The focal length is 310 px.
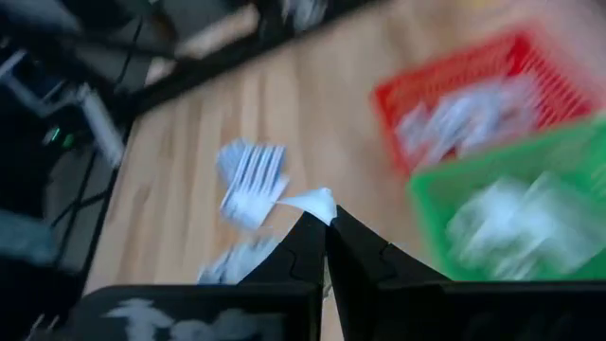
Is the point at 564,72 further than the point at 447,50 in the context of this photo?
No

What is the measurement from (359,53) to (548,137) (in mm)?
281

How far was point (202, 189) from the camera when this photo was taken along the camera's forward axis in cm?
44.7

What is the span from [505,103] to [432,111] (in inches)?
2.62

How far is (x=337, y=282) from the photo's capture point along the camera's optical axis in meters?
0.093

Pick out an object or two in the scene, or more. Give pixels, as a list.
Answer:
- small white sachet (312, 201)

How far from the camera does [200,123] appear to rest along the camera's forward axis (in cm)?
53.2

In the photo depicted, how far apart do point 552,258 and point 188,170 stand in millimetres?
450

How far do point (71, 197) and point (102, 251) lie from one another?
1.920 metres

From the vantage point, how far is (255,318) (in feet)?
0.117

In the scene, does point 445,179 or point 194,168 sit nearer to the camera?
point 445,179

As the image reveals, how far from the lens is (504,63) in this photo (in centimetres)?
30.5

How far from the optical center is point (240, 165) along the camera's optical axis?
0.415 meters

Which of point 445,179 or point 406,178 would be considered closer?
point 445,179

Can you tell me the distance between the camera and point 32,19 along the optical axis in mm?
507

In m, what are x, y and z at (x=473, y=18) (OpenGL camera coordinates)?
(0.219, 0.193, -0.387)

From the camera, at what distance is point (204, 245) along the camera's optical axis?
0.393 metres

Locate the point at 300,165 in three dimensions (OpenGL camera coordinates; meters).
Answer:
(-0.002, 0.007, -0.389)
